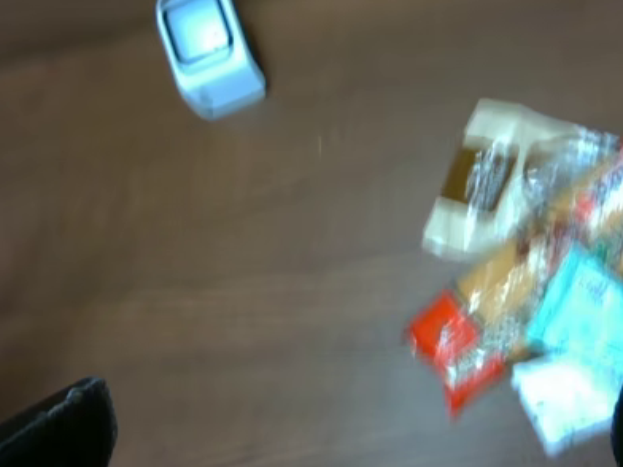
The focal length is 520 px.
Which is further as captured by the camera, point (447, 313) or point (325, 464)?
point (325, 464)

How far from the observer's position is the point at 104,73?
0.730m

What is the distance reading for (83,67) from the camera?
2.449 ft

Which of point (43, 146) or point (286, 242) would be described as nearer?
point (286, 242)

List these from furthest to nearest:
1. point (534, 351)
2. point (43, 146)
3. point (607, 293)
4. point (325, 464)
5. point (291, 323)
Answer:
point (43, 146), point (291, 323), point (325, 464), point (534, 351), point (607, 293)

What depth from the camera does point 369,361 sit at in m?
0.497

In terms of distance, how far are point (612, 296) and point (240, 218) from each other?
38.2cm

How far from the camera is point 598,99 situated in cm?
48.3

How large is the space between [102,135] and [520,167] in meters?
0.526

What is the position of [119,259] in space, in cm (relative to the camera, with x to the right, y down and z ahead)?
(-22.3, 3.0, 63.3)

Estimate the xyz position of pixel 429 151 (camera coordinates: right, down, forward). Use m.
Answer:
(0.126, -0.086, 0.532)

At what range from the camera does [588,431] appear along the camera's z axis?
1.360 feet

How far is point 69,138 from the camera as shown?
0.717 metres

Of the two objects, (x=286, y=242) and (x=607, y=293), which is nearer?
(x=607, y=293)

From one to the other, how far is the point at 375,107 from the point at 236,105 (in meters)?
0.176

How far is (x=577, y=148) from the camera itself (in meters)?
0.459

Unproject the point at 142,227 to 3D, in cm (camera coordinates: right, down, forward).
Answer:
(-19.9, -0.7, 63.5)

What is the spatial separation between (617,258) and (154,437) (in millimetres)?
477

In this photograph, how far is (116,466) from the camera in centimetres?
56.2

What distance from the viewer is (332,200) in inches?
21.90

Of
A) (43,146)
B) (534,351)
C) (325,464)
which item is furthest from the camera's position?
(43,146)

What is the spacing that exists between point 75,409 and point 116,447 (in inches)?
21.43

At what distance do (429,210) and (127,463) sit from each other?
16.00 inches
